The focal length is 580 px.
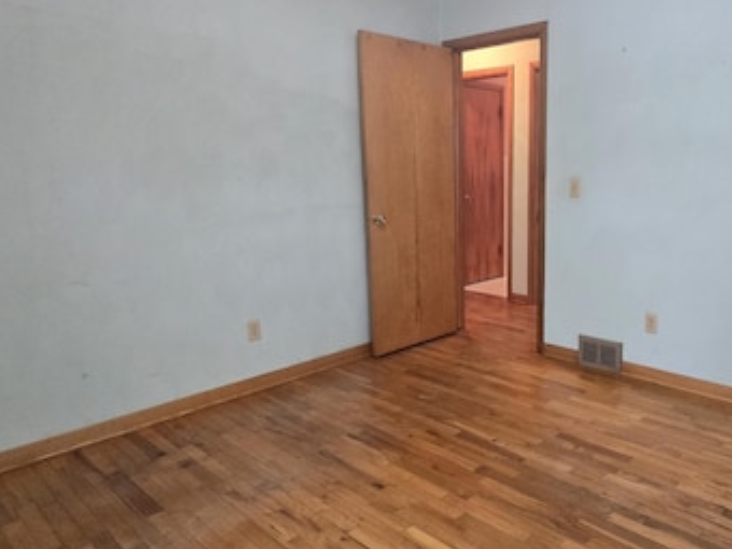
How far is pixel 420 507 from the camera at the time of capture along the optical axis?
200 centimetres

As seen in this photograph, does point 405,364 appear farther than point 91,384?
Yes

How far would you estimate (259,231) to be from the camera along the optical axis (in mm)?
3111

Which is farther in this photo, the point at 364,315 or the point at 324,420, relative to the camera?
the point at 364,315

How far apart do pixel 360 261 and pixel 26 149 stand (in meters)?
1.65

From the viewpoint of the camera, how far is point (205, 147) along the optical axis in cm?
288

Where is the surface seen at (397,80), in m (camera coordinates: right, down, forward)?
(0.20, -1.13, 3.38)

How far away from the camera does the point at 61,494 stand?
2385 millimetres

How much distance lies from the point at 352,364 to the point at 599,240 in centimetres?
160

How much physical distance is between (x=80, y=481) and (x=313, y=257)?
4.72 ft

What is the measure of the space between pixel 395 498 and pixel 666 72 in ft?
7.39

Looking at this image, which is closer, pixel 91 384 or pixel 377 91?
pixel 91 384

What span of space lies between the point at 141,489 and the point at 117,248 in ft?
3.27

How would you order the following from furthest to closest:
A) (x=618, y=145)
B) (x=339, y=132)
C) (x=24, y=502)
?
1. (x=339, y=132)
2. (x=618, y=145)
3. (x=24, y=502)

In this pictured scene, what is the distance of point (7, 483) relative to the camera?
2.51 meters

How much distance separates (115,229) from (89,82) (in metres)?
0.59

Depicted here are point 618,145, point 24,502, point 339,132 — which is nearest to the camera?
point 24,502

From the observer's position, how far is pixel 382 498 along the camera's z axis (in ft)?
6.83

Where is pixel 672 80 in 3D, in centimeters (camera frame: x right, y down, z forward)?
(147, -93, 250)

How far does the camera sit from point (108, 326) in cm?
276

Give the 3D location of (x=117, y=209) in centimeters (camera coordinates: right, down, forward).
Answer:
(-100, -28, 271)

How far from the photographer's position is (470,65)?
16.1ft

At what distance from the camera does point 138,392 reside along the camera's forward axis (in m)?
2.88
